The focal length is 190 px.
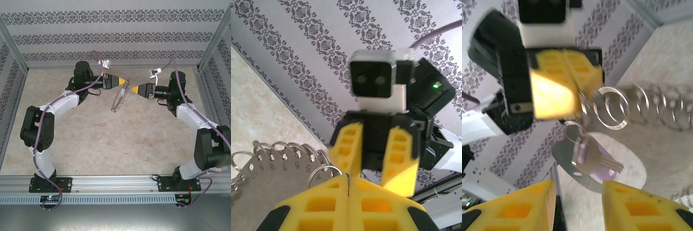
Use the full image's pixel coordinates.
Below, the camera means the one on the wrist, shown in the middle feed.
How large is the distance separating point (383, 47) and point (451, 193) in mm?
449

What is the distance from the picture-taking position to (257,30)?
610 mm

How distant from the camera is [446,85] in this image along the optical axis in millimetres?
243

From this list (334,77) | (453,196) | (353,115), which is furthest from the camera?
(334,77)

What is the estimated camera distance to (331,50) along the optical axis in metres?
0.617

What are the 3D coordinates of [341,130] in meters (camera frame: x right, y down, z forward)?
(-0.005, 0.014, 0.184)

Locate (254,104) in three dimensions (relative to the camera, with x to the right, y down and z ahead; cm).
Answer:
(-23.9, -2.7, 49.3)

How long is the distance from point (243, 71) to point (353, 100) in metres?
0.357

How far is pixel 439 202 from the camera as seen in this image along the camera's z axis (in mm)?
452

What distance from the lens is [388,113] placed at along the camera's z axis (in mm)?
215

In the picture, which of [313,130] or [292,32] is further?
[313,130]

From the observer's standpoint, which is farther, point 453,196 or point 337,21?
point 337,21

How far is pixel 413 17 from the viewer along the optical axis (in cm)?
55.5

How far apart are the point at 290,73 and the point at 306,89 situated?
77mm

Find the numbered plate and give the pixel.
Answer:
[268,178]

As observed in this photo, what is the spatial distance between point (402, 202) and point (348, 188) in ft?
0.072

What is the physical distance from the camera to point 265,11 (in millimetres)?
585

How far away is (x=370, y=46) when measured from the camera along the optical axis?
23.67 inches
